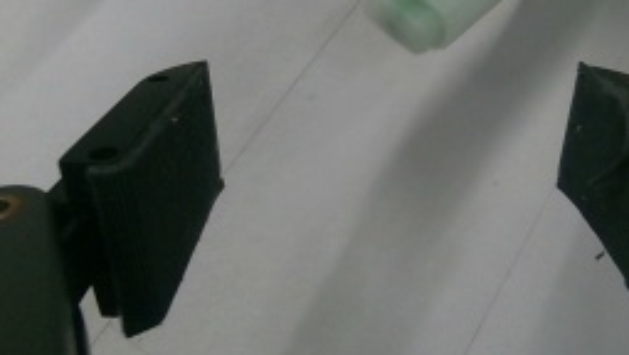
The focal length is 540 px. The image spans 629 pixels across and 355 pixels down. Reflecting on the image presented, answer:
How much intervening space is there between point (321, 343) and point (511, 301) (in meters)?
0.06

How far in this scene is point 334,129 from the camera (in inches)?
7.09

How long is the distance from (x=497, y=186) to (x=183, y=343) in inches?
4.16

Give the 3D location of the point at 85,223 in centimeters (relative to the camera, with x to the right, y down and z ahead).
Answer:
(-3.3, 0.6, 8.0)

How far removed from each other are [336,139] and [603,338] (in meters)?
0.10

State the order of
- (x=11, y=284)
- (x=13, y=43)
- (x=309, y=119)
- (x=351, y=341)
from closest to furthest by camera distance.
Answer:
1. (x=11, y=284)
2. (x=351, y=341)
3. (x=309, y=119)
4. (x=13, y=43)

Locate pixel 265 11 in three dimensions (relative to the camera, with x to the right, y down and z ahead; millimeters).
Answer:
(-18, -63, 202)

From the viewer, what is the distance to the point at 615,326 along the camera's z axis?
0.14 m

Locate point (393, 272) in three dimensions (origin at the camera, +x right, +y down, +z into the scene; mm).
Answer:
(24, 28, 160)

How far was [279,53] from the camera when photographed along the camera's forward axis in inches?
7.66

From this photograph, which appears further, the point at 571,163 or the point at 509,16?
the point at 509,16

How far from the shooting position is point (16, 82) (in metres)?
0.21

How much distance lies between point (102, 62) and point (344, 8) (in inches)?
3.64

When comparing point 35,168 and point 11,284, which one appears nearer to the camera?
point 11,284

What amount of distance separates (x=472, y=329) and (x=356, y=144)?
67 millimetres

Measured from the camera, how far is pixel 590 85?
9.5 centimetres

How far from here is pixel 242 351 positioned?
15.9 cm

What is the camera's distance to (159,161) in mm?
85

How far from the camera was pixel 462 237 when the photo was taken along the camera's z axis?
0.16 metres

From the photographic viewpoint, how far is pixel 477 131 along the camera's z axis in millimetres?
172

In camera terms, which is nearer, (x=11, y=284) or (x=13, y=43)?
(x=11, y=284)

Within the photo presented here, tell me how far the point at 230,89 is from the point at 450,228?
90 mm

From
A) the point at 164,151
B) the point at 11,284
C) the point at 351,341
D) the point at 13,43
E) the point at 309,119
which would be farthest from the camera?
the point at 13,43
